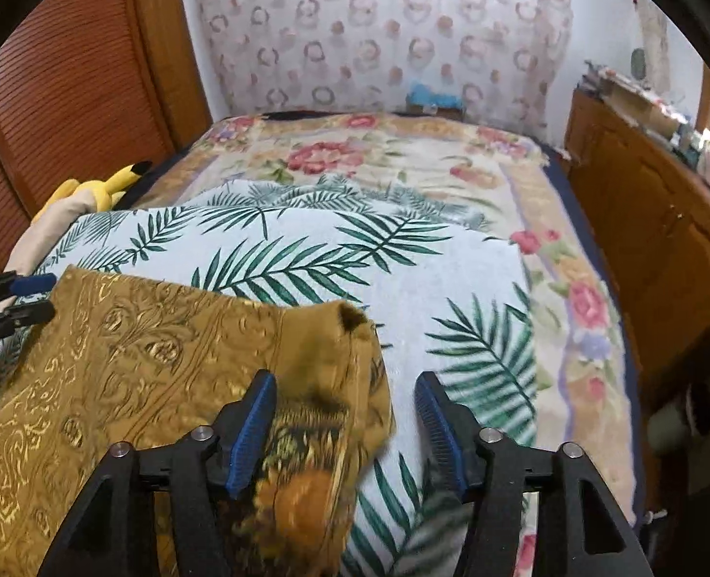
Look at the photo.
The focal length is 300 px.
| d(the surface at (471, 286), the floral blanket located at (378, 163)) | 777 mm. |
| the surface at (215, 184) depth from viewpoint | 838 mm. |
| depth gap the floral blanket located at (378, 163) vs the surface at (241, 429) | 766 mm. |
| the surface at (438, 437) → the surface at (533, 197) length | 840 mm. |
| the surface at (215, 184) distance from the surface at (213, 220) | 751 mm. |
| the surface at (213, 220) observed depth | 223 mm. |
| the surface at (438, 437) z distance from camera | 80 mm. |
| the surface at (517, 390)–the surface at (241, 429) distance | 120 mm. |
